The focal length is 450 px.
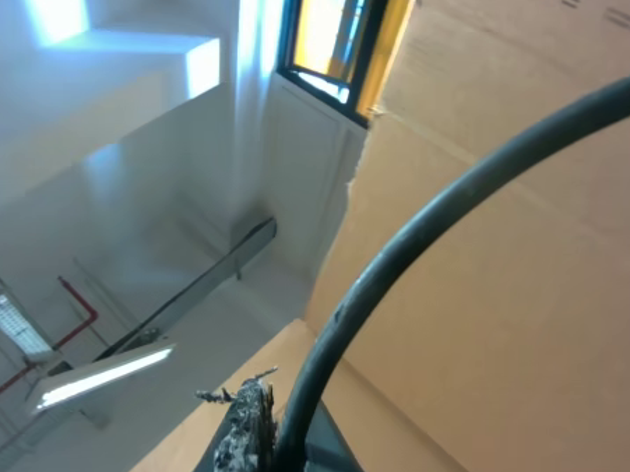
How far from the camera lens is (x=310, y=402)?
0.265ft

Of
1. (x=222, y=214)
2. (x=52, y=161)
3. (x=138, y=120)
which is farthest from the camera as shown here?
(x=222, y=214)

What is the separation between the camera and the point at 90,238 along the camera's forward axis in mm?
3717

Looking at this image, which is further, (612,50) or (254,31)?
(254,31)

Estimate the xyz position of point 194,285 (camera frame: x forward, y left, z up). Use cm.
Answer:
(429.2, 115.6, -47.5)

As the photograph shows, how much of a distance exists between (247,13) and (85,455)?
145.55 inches

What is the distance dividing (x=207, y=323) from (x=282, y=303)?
79.8 cm

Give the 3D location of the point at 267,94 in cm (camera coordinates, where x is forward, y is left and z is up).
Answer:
(353.9, 37.7, 111.1)

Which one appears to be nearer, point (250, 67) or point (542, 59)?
point (542, 59)

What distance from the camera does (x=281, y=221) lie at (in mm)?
4566

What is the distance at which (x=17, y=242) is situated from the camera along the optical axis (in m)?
3.12

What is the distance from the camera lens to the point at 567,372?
632mm

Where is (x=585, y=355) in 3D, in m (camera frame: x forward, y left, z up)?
(0.594, -0.344, -0.152)

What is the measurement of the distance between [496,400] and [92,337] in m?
3.95

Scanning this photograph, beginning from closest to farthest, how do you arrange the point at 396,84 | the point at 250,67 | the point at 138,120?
1. the point at 396,84
2. the point at 138,120
3. the point at 250,67

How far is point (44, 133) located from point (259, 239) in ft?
8.71

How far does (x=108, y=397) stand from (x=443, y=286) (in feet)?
13.54

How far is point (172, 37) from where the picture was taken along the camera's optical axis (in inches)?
112.72

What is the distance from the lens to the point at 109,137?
2.63 meters

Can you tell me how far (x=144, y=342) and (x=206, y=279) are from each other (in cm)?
80.8

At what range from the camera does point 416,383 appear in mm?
918

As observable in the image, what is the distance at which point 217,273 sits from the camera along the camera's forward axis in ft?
14.74

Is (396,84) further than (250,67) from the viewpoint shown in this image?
No
